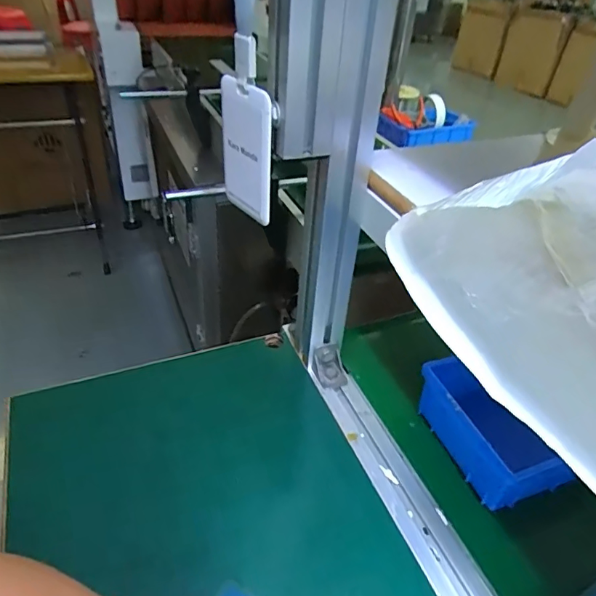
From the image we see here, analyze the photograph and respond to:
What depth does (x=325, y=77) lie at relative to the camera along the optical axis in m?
0.35

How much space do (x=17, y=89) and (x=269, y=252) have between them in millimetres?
743

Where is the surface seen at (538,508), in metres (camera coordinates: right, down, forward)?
(0.246, 0.215, 0.491)

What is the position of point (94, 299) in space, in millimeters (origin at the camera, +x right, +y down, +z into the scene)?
(-703, 4, 1659)

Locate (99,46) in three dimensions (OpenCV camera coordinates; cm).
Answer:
(-51.3, -64.8, 124.1)

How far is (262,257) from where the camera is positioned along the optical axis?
41.97 inches

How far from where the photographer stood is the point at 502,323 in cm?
23.2

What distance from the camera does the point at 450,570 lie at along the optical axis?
0.39m

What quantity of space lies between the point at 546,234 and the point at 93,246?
1.66 metres

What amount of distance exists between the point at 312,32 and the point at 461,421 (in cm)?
34.0

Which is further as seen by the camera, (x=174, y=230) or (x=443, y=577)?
(x=174, y=230)

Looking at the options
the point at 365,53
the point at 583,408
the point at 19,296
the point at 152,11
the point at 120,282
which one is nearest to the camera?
the point at 583,408

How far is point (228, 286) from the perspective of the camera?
116.6 centimetres

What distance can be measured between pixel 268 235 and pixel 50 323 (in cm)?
104.5

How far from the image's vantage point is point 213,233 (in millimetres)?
1084

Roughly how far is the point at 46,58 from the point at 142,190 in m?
0.65

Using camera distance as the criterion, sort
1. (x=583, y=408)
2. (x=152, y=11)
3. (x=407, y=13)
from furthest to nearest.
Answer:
(x=152, y=11)
(x=407, y=13)
(x=583, y=408)

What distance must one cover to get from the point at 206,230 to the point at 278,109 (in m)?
0.76

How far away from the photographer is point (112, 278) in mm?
1779

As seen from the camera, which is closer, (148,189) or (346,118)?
(346,118)

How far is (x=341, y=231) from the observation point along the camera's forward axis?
452mm

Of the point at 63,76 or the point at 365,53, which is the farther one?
the point at 63,76

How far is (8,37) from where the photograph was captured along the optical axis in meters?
1.10
